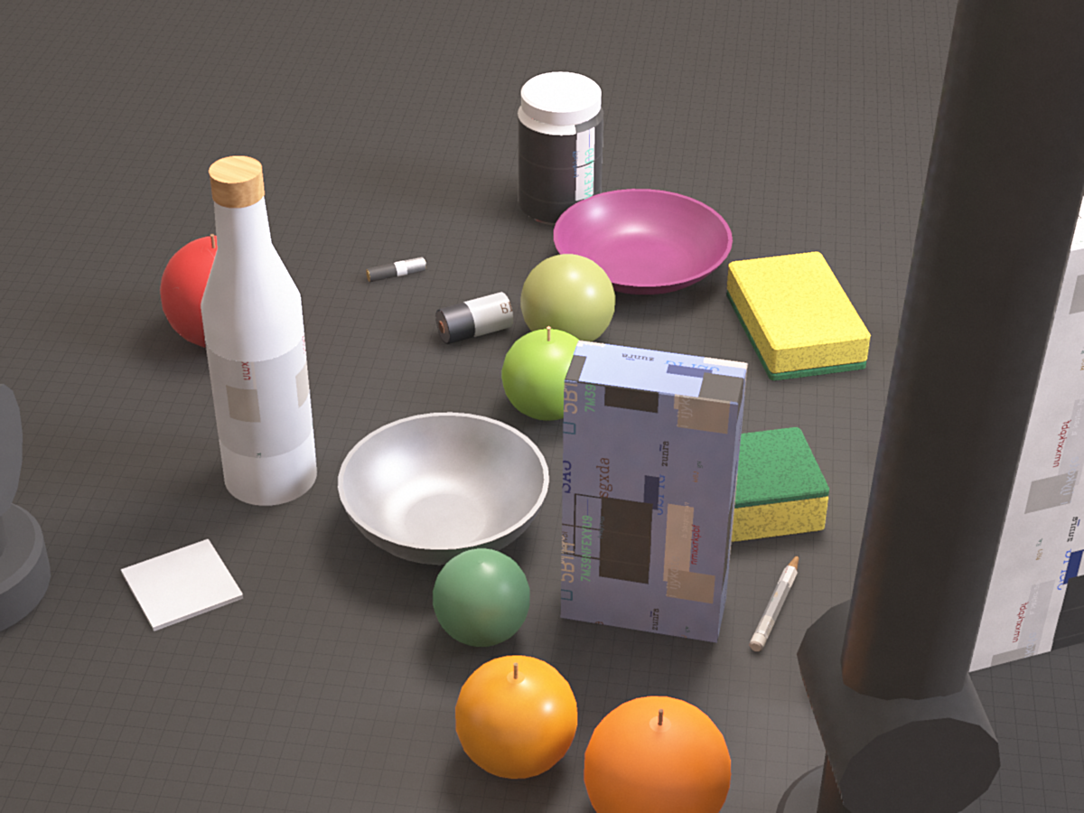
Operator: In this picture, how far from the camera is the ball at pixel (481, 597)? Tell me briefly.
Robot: Approximately 1035 mm.
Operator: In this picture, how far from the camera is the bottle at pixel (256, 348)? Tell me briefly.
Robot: Approximately 1093 mm.
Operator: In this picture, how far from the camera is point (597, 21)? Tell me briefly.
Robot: Approximately 1711 mm.
